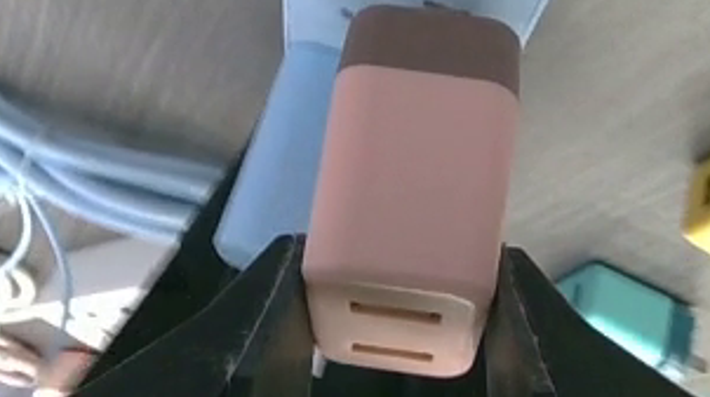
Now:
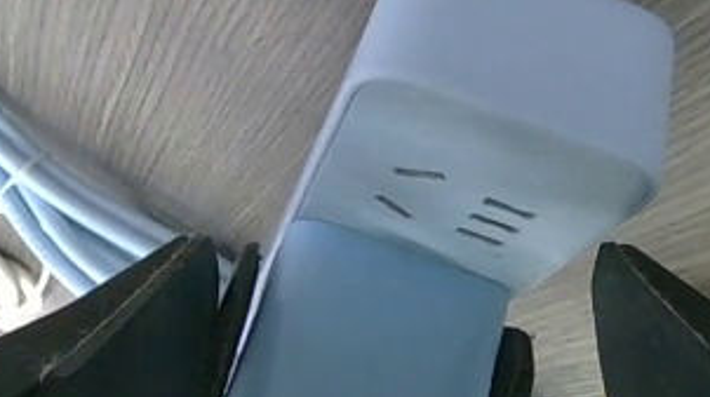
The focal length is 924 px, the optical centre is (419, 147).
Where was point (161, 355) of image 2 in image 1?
on the gripper
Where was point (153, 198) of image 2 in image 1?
[190, 142]
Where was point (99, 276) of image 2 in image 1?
[148, 226]
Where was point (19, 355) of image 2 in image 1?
on the gripper
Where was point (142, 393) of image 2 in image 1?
on the gripper
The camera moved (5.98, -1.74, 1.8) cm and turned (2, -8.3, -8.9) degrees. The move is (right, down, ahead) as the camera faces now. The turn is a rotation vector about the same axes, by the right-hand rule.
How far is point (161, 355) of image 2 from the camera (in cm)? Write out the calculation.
Match in image 1: it moves with the camera, so can't triangulate
Estimated depth ≈ 11.6 cm
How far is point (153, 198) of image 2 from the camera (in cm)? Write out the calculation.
Match in image 1: (190, 142)
Lens distortion: small
With the camera's turn undone = (190, 142) rotated by (-2, 8.3, 8.9) degrees = (329, 150)
Disparity in x = 329 - 153 = 176 px
Pixels from centre = 329 - 419 = -90 px
Depth = (focal length · move right - pixels from centre · move ahead) / disparity = (924 · 5.98 - (-90) · 1.8) / 176 = (5525.52 - (-162)) / 176 = 5687.52 / 176 = 32.3 cm
